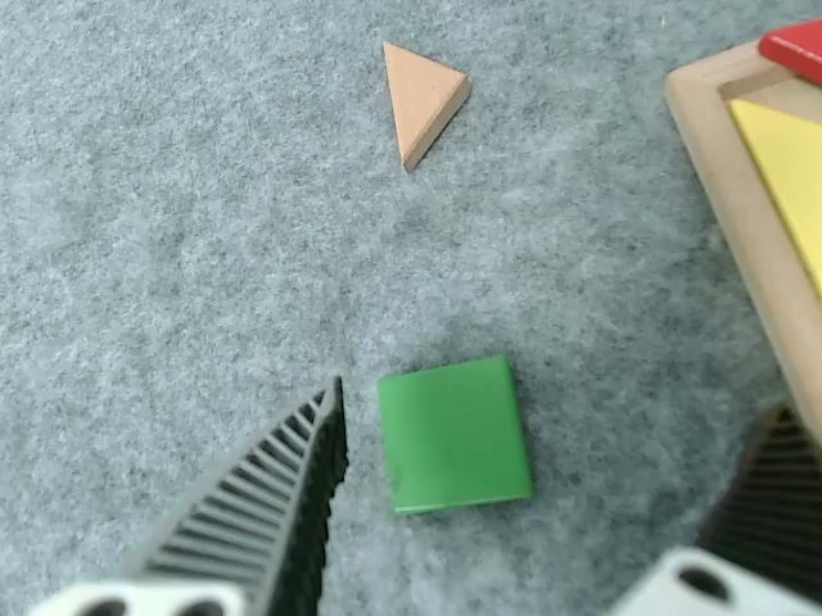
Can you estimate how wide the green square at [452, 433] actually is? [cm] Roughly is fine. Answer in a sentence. The green square at [452, 433] is roughly 4 cm across.
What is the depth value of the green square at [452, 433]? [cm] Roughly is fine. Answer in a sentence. Seen from the camera, the green square at [452, 433] lies at a depth of 15 cm.
